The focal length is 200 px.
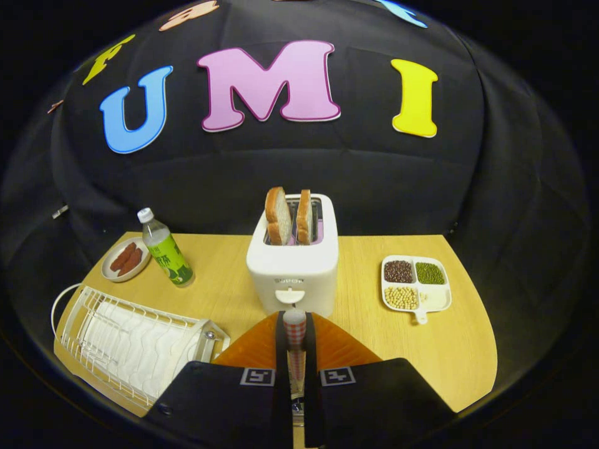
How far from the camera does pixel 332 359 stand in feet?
0.248

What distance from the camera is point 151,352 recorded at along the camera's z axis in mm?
229

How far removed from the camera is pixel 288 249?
25.9 centimetres

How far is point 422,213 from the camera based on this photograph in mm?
617

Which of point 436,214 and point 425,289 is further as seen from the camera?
point 436,214

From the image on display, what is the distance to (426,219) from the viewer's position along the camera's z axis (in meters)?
0.634

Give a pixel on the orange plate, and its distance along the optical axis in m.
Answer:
(246, 352), 0.082 m

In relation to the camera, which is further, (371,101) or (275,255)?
(371,101)

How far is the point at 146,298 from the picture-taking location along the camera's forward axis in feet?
1.160

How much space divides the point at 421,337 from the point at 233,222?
60.7 centimetres

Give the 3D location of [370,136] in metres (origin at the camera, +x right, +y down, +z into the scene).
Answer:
(0.185, -0.265, 0.468)

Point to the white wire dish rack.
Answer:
(128, 340)

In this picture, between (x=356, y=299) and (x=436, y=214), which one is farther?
(x=436, y=214)

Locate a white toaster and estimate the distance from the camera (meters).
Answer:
[294, 268], 0.235 meters

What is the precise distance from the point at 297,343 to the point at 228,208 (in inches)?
21.82

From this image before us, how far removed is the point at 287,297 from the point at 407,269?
0.290 meters

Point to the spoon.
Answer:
(295, 323)

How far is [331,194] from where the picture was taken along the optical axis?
572 mm

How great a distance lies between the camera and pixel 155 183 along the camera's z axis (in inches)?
20.73

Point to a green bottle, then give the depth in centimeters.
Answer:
[168, 252], 33.8 centimeters

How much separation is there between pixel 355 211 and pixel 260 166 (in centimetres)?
31.9

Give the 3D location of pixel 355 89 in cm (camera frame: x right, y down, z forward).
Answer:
(14.0, -38.7, 38.6)
